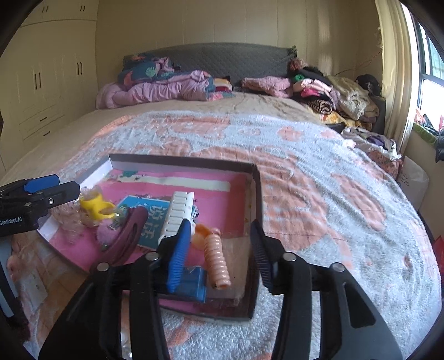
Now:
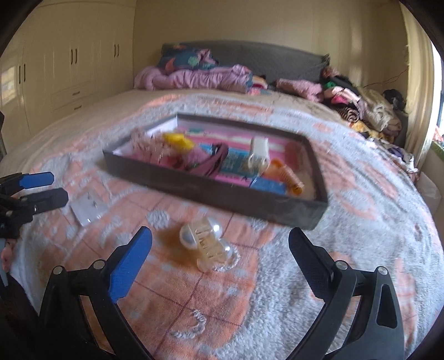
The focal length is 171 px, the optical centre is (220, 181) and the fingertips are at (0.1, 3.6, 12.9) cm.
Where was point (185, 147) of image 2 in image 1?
[98, 217]
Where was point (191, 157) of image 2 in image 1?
[100, 237]
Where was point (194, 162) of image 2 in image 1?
[103, 243]
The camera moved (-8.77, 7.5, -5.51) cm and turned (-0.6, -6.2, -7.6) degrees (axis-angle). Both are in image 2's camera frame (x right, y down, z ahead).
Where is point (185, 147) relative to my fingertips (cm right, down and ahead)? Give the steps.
Match in image 1: (98, 217)
Lens distortion: too large to triangulate
Depth by eye ≈ 24.3 cm
Right of the camera ≈ -5.1 cm
Down from the camera ≈ -5.1 cm
Offset = (right, down, depth) - fingertips = (-5.1, -5.1, 24.3) - (0.1, 3.6, 12.9) = (-5.2, -8.7, 11.4) cm
Would the fingertips close on that exact spot? no
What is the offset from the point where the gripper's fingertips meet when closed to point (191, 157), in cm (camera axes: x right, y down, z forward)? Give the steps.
Match in image 1: (100, 237)
Lens distortion: too large to triangulate
Depth by eye ≈ 21.8 cm
Right of the camera = (x - centre x) · depth / focal length = (191 - 220) · 21.8 / 171 = -3.7 cm
Down from the camera = (y - centre y) · depth / focal length = (157 - 181) · 21.8 / 171 = -3.1 cm
Offset = (right, down, depth) - fingertips = (-3.7, -3.1, 21.8) - (0.1, 3.6, 12.9) = (-3.8, -6.7, 8.9) cm
Would the fingertips close on that exact spot? no
